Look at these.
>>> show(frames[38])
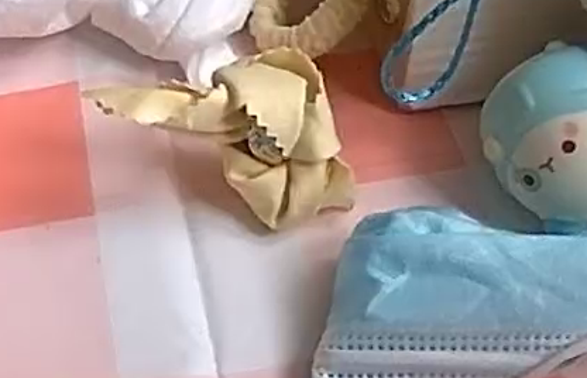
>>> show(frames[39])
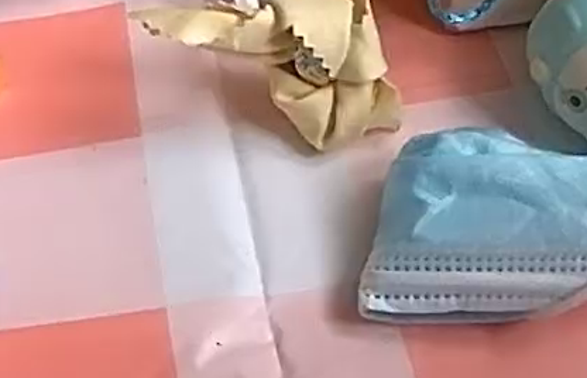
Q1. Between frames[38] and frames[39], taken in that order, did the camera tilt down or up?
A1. Down

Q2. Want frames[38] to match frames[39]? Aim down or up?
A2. Down

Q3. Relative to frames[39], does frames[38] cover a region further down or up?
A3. Up

